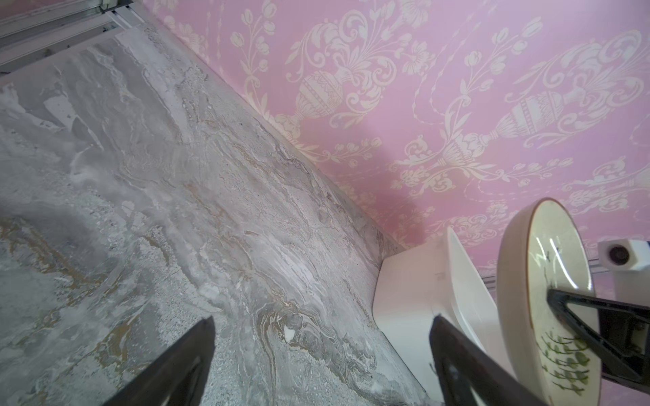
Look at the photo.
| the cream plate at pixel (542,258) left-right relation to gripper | right |
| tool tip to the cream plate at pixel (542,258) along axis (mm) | 123 |
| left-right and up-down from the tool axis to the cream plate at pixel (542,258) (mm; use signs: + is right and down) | 230, 71 |
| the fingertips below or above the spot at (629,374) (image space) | above |
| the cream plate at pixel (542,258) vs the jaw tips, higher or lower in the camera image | higher |
